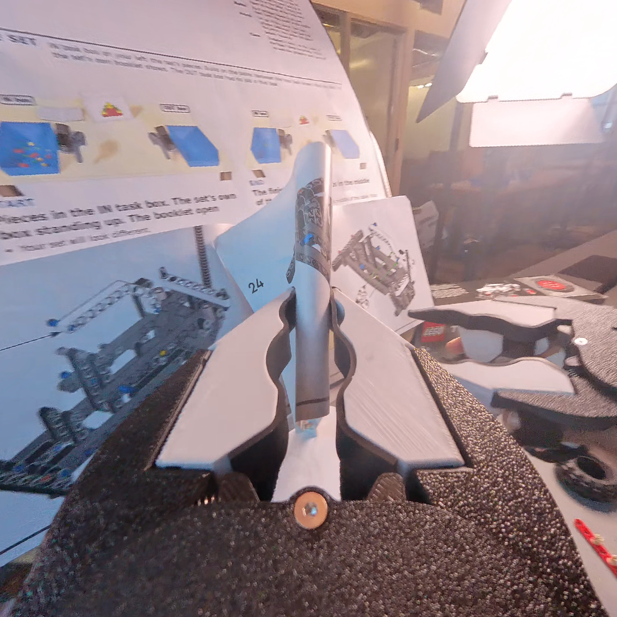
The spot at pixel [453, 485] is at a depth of 5.7 centimetres.
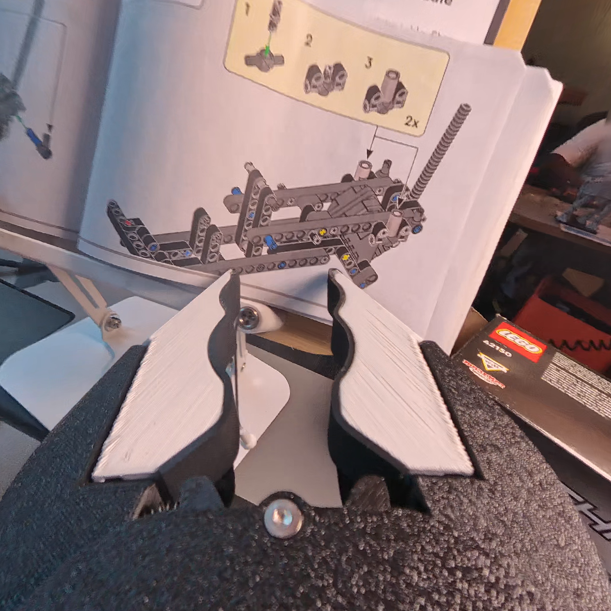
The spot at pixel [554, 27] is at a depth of 259.8 centimetres.
